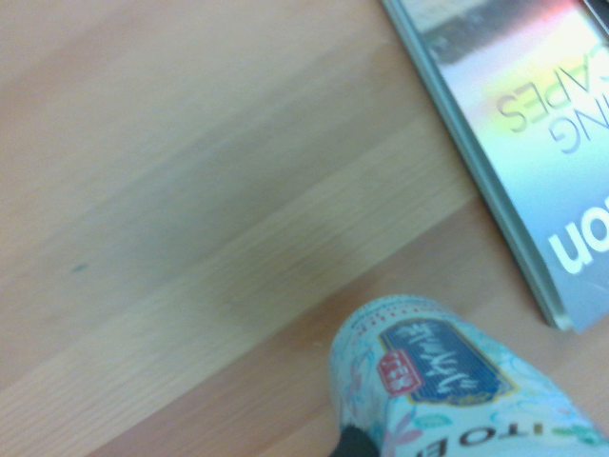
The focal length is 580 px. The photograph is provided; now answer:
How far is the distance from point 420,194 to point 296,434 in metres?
0.122

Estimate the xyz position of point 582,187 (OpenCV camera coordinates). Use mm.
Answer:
(126, -16, 266)

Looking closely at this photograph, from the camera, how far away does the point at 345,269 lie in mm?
261

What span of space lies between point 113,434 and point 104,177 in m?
0.111

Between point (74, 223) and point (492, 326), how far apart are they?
193mm

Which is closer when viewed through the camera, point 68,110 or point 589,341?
point 68,110

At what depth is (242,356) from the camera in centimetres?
25.7

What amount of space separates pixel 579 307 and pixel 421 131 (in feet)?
0.356

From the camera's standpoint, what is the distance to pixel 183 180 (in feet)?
0.814

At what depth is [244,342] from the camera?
0.257 m

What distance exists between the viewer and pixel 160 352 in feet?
0.827

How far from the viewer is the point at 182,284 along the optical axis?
0.825 ft

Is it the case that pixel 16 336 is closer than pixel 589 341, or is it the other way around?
pixel 16 336

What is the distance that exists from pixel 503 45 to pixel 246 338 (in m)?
0.172

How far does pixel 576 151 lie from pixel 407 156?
0.077 metres

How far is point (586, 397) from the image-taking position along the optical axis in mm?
281

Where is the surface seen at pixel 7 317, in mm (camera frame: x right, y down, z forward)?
(-124, 40, 243)

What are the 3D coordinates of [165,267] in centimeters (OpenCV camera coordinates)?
(-6.1, 1.9, 25.0)

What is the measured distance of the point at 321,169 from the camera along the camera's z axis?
0.256 metres

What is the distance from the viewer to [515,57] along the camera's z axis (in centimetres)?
25.6
